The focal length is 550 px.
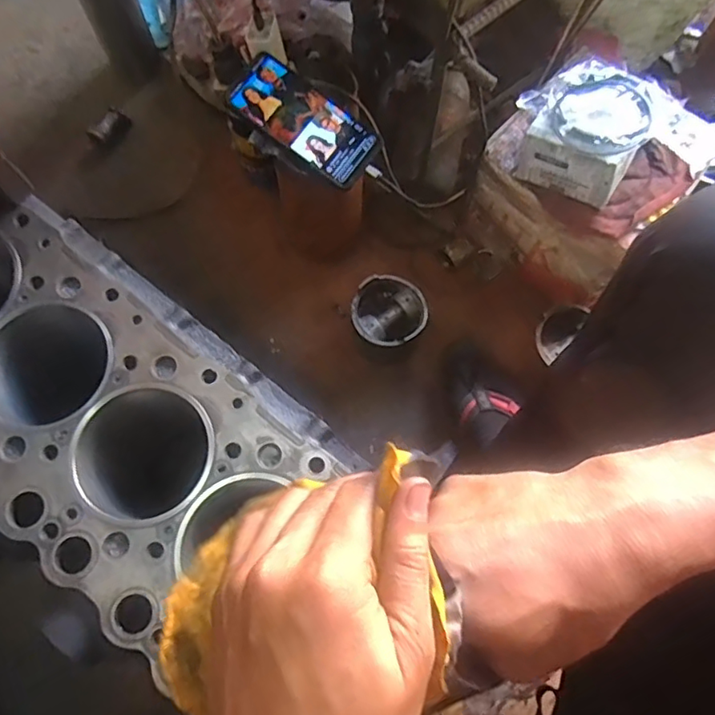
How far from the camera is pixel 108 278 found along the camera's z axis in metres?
0.44

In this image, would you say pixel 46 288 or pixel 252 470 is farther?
pixel 46 288

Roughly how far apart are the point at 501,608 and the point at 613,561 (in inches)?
1.92

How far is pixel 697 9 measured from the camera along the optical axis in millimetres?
877

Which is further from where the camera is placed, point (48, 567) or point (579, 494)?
point (48, 567)

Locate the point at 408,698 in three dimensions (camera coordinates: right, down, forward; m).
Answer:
(0.017, 0.117, 0.189)

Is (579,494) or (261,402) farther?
(261,402)

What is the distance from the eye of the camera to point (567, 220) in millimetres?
636

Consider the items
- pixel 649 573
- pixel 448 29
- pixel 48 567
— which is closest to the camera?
pixel 649 573

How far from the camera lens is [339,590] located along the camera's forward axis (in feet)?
0.62

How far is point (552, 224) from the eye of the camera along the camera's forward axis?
661 millimetres

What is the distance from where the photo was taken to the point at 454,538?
0.23 meters

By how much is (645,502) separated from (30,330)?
438 mm

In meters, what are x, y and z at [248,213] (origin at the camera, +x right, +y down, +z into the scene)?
(-0.160, -0.212, 0.810)

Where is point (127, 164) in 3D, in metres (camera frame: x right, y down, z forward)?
(-0.349, -0.293, 0.835)

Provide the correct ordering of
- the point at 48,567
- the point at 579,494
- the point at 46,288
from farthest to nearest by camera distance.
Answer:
the point at 46,288 > the point at 48,567 > the point at 579,494

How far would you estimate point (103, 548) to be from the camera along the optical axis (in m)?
0.38

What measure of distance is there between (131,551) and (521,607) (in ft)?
0.90

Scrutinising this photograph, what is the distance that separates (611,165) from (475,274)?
0.837 ft

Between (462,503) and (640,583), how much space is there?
77 millimetres

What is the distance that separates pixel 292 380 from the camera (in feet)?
2.42

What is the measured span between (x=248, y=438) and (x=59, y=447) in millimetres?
136

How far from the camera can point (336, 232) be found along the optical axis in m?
0.69
